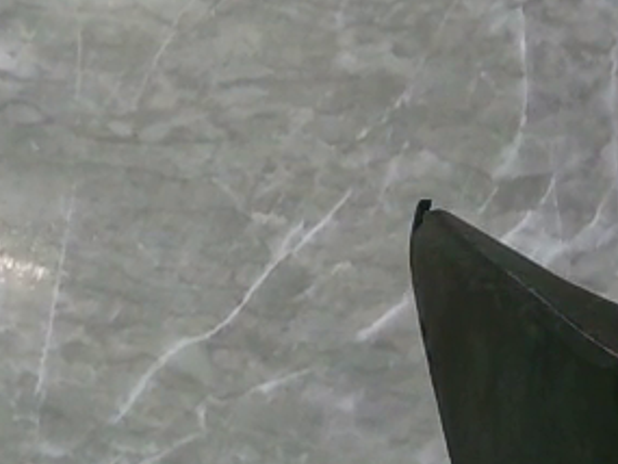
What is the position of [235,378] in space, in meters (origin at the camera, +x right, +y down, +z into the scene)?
(-0.030, 0.058, 0.348)

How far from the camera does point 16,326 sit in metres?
0.34

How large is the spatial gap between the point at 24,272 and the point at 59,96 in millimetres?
73

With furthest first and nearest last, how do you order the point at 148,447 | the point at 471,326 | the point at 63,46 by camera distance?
the point at 148,447 > the point at 63,46 > the point at 471,326

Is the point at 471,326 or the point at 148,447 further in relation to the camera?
the point at 148,447

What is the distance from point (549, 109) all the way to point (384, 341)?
10.9 cm

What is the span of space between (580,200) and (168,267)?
160 mm

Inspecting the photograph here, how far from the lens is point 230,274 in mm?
342

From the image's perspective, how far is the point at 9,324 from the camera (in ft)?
1.13

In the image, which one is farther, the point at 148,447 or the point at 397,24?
the point at 148,447

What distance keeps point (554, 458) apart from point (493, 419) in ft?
0.06

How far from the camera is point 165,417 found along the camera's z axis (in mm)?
350

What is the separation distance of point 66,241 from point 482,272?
25.1cm

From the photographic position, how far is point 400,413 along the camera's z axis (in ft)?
1.15

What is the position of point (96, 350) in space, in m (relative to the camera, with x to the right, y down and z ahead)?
(-0.086, 0.048, 0.345)

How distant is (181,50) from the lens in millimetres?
329

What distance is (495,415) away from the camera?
116 millimetres

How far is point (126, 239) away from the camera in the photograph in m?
0.34

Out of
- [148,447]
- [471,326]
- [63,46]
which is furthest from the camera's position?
[148,447]

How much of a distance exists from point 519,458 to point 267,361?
0.799 ft

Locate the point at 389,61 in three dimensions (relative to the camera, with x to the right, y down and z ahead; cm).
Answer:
(3.1, -6.6, 33.0)

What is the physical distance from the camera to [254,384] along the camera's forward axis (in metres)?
0.35
